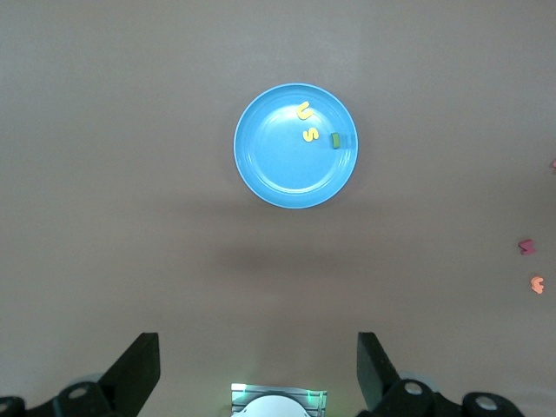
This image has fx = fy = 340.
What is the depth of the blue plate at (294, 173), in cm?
53.0
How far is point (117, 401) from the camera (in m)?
0.11
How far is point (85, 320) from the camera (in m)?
0.65
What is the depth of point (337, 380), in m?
0.67
